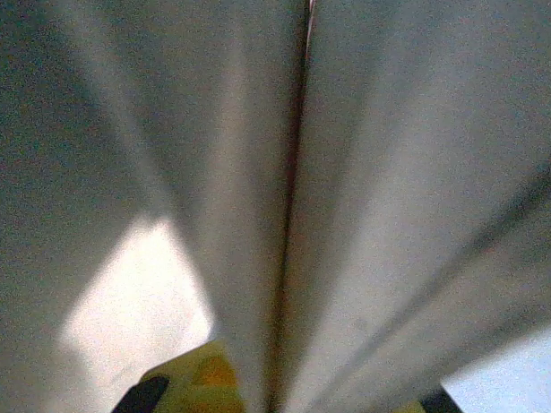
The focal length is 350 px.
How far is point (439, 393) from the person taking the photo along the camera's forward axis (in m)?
0.058

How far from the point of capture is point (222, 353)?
0.072m

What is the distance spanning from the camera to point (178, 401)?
57mm

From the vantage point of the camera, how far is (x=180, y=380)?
2.44 inches

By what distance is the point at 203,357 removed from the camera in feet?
0.230
